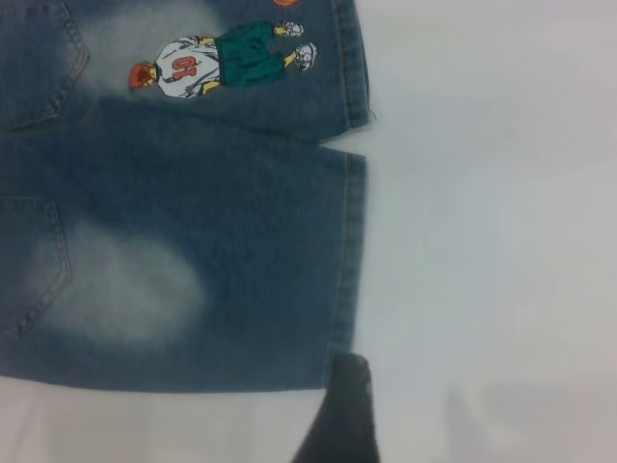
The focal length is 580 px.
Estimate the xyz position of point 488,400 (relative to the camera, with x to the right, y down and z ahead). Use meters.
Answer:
(0.130, 0.116, 0.416)

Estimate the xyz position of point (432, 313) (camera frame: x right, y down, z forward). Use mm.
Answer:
(96, 57, 437)

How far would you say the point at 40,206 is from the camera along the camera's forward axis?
502mm

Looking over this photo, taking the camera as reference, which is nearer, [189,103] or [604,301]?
[604,301]

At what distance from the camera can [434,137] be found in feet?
1.551

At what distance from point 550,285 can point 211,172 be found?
10.92 inches

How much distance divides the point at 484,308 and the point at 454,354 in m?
0.041

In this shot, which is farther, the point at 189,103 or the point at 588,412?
the point at 189,103

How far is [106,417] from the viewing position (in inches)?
18.14

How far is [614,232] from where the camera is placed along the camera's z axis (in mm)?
432

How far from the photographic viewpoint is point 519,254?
0.439 meters

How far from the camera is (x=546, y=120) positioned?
46.2 cm

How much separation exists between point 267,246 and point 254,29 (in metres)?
0.200

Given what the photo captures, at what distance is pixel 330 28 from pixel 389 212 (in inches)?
6.88

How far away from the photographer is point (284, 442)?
43.1cm

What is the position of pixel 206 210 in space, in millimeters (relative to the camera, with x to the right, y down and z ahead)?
(-80, -22, 483)

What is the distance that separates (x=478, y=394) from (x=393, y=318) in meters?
0.079

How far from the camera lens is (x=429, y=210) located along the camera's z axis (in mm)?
458

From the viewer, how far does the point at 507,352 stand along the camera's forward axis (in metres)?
0.422

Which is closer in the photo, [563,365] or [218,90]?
[563,365]

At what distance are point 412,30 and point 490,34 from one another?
0.209 ft
